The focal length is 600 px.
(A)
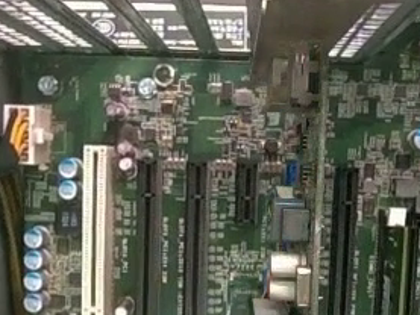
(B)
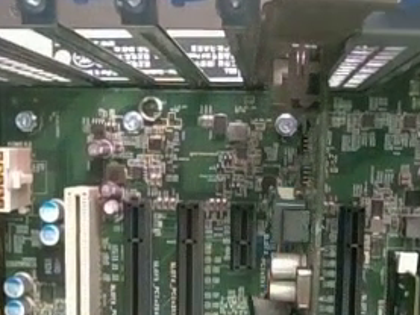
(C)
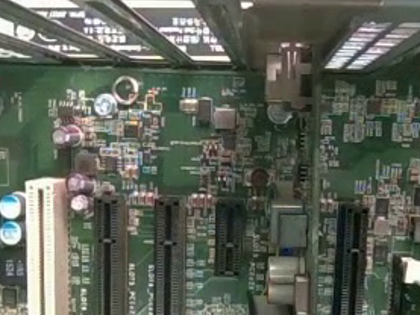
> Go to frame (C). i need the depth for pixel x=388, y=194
Its depth is about 19.8cm.
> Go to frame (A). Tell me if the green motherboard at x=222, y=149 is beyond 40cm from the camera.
No
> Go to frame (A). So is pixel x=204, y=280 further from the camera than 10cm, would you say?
Yes
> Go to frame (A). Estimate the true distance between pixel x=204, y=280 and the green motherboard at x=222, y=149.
I get 5.6cm.
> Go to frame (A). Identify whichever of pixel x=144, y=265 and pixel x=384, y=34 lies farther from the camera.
Looks like pixel x=144, y=265.
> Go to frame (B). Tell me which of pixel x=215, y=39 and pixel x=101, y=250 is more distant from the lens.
It would be pixel x=101, y=250.
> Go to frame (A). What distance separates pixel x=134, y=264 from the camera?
Roughly 25.5cm from the viewpoint.
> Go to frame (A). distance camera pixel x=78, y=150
Approximately 25.9cm.
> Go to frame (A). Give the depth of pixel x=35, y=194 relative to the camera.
It's 26.0cm away.
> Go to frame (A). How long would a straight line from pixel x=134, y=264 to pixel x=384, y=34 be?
13.8cm or so.
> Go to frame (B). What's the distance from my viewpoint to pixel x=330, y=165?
Pixel x=330, y=165 sits about 22.8cm away.
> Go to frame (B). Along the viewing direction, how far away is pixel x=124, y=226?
About 22.9cm from the camera.
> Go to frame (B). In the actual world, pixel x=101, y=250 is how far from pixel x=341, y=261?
Estimated: 9.4cm.
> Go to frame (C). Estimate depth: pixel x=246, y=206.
Approximately 20.3cm.
